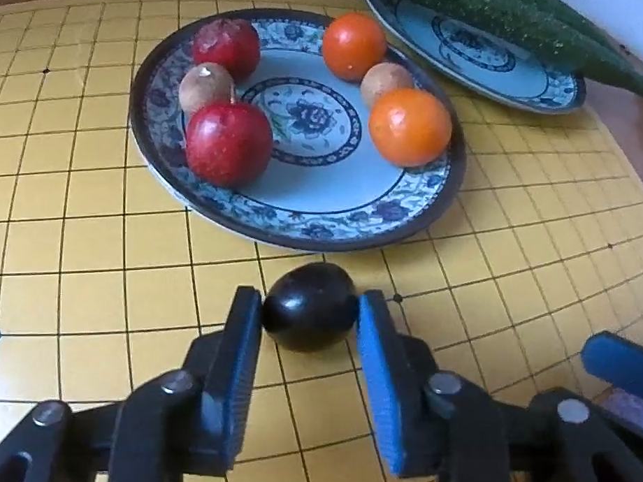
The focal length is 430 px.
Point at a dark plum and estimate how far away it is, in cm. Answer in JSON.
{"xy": [311, 307], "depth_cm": 11.4}
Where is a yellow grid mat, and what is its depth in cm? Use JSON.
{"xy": [42, 217], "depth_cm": 13.8}
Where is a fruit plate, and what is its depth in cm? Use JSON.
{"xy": [323, 217], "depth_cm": 15.8}
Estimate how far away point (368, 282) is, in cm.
15.1
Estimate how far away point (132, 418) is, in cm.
6.7
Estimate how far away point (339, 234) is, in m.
0.150
